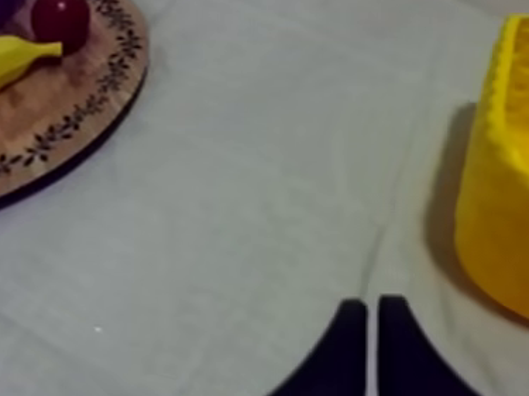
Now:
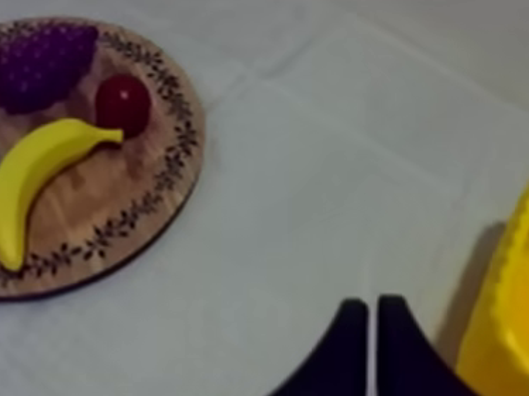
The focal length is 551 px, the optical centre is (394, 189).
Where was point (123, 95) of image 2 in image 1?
[60, 5]
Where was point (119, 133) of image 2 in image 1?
[58, 46]
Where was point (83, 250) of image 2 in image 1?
[24, 157]
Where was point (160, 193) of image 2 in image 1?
[104, 95]
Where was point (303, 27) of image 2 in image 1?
out of view
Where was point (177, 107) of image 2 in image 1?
[117, 20]
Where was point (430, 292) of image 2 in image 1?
[410, 172]
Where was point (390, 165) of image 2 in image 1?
[347, 57]
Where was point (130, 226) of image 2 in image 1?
[74, 128]
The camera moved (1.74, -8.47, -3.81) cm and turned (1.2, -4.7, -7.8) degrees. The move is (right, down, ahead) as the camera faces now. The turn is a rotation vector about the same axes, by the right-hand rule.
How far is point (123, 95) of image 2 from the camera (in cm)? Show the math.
Match in image 1: (60, 5)
Lens distortion: too large to triangulate
Depth by eye ≈ 39.3 cm
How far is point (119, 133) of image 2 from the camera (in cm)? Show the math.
Match in image 1: (58, 46)
Lens distortion: too large to triangulate
Depth by eye ≈ 39.8 cm
